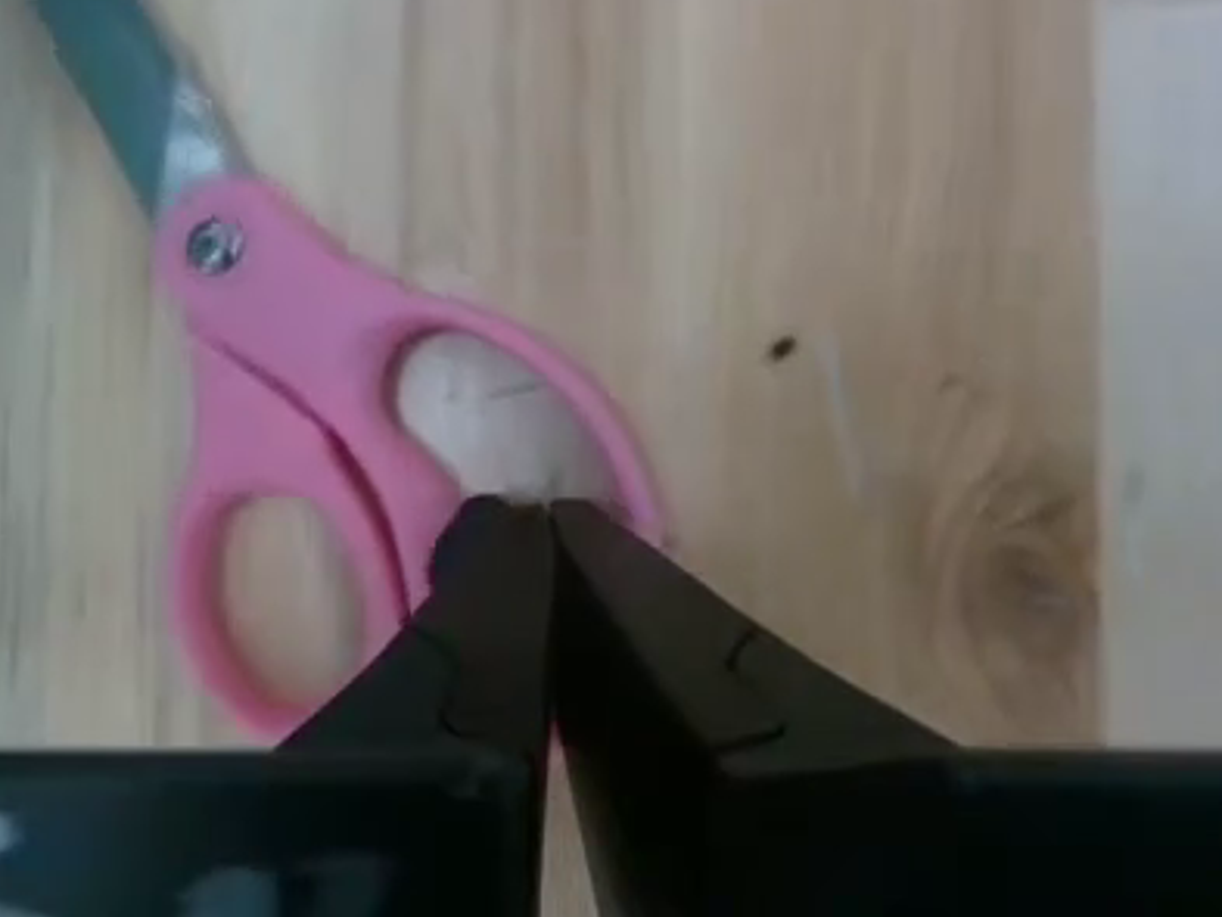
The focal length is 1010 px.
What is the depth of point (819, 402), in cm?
10.8
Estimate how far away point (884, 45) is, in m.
0.109
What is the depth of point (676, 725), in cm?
6.4
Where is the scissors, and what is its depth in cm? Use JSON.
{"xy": [306, 324], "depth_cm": 11.9}
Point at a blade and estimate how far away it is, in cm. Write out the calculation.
Position in the image: (160, 122)
Edge pixels: (69, 71), (156, 21)
Apparent span = sqrt((156 - 69)**2 + (71 - 21)**2) = 100 px
Actual span ~ 1.2 cm
Depth = focal length * actual span / apparent span = 1010 * 1.2 / 100 = 12.1 cm
